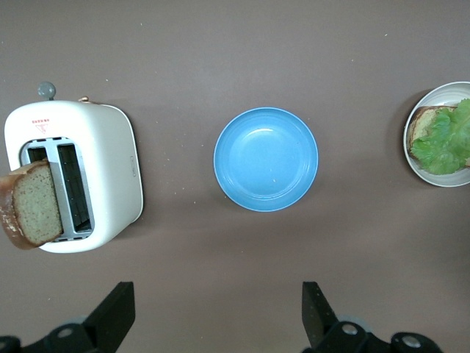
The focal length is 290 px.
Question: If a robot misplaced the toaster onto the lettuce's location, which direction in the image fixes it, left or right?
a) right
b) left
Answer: b) left

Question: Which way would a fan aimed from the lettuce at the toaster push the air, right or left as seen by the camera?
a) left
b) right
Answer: a) left

